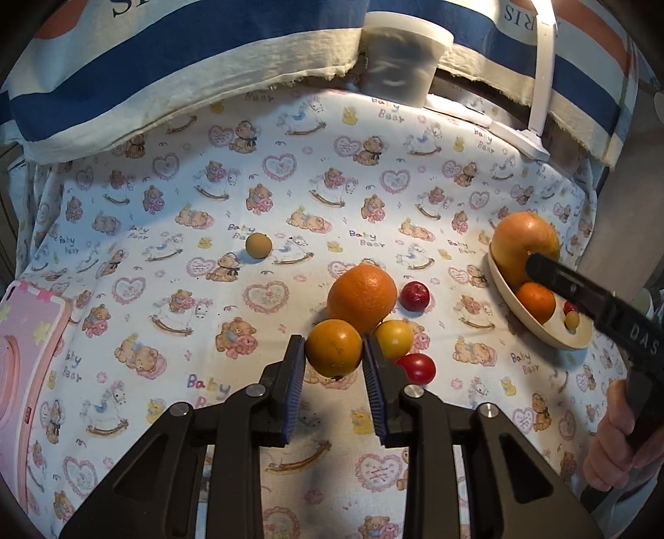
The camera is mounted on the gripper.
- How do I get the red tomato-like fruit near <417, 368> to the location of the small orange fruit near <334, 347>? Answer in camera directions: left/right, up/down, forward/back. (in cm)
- 5.5 cm left / 2.8 cm up / 4.1 cm back.
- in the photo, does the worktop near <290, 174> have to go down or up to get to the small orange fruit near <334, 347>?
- Down.
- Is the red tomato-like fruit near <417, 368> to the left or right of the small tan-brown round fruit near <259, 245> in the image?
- Right.
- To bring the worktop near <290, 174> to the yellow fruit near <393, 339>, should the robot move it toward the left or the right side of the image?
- Right.
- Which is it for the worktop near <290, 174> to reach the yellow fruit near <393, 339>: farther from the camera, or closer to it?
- Closer.
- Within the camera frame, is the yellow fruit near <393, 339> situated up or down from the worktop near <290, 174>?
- Down.
